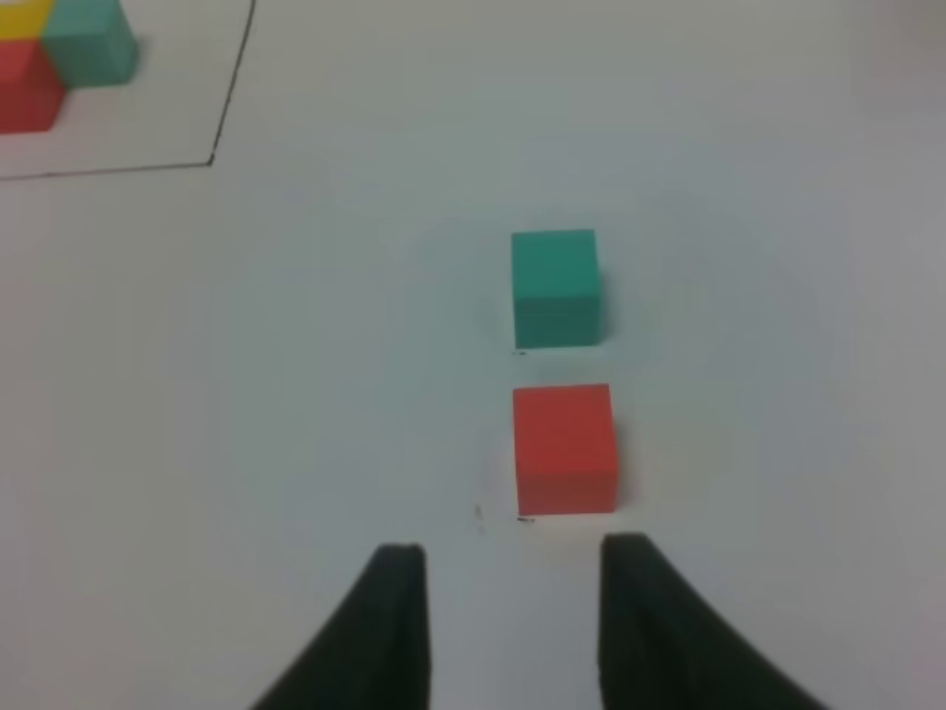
Q: How far forward must the end effector still travel before its fingertips draw level with the teal cube at pixel (556, 289) (centimeters)? Roughly is fine.
A: 28
Q: How far would my fingertips travel in a straight line to get to the red cube at pixel (562, 448) (centimeters)? Roughly is fine.
A: 23
Q: How far do I shift left or right to line up with the teal cube at pixel (556, 289) (centimeters)? Roughly is fine. Count right as positive.
A: +4
